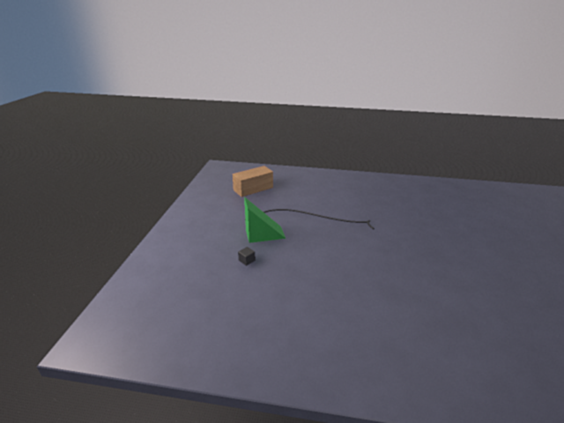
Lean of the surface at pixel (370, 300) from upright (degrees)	90 deg
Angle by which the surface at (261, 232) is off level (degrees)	90 deg
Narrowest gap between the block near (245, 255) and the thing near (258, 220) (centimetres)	5.3cm
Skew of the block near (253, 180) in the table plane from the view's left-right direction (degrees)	34 deg
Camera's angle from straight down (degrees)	59 deg
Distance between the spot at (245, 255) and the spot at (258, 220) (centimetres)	10.4cm
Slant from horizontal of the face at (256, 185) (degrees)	90 deg
